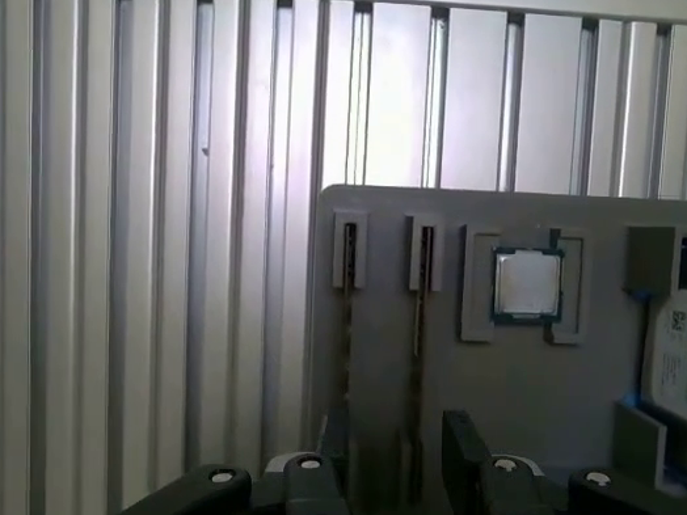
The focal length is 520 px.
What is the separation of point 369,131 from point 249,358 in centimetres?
13.2

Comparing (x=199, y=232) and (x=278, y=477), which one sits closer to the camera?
(x=278, y=477)

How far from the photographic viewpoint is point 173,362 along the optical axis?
0.27 m

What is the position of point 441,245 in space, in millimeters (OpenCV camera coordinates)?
(46, -5, 241)

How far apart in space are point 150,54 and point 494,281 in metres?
0.21

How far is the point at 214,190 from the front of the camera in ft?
0.87

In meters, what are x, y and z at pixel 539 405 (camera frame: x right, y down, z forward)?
(0.103, 0.078, 0.266)

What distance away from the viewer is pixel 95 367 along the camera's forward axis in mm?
270

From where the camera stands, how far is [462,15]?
0.863 ft

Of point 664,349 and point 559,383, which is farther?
point 559,383

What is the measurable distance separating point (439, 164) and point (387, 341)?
0.10 metres

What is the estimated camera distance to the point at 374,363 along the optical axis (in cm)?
26.3

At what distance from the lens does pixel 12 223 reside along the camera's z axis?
26.6cm

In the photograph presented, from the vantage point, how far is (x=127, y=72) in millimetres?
266

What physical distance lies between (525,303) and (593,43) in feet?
0.46

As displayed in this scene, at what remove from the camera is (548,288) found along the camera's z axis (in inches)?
9.90

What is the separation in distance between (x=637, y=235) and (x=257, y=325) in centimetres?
19.8

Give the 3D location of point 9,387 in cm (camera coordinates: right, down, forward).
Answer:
(-17.3, 6.7, 27.0)

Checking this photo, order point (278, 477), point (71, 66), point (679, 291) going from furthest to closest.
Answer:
point (71, 66)
point (679, 291)
point (278, 477)

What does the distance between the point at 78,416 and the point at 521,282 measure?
0.24 m

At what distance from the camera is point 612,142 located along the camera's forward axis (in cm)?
26.7

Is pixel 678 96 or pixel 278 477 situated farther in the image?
pixel 678 96

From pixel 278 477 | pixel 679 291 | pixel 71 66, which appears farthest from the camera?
pixel 71 66
